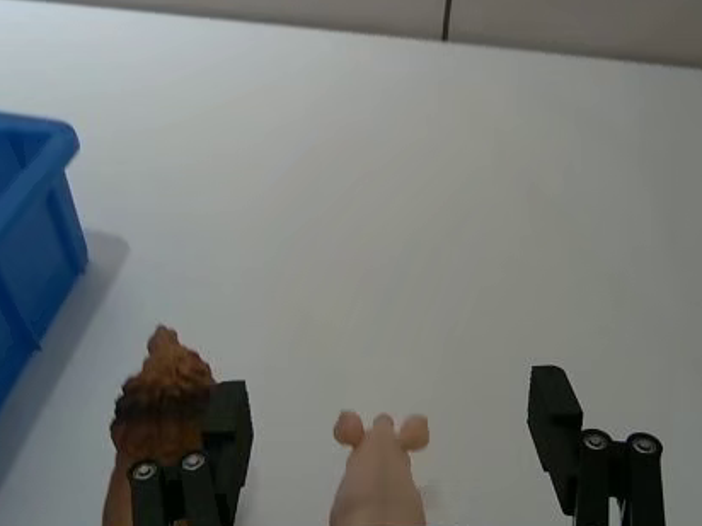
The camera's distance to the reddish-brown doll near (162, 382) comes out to 200 millimeters.
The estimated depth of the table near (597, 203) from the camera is 367 millimeters.
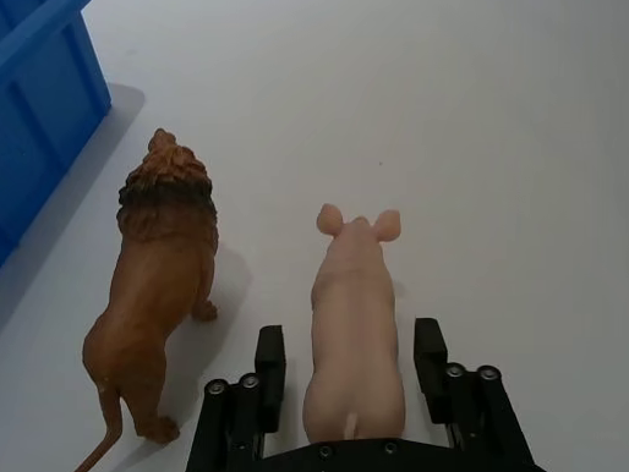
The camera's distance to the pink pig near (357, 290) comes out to 160 millimeters.
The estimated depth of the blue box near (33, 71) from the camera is 208 millimeters.
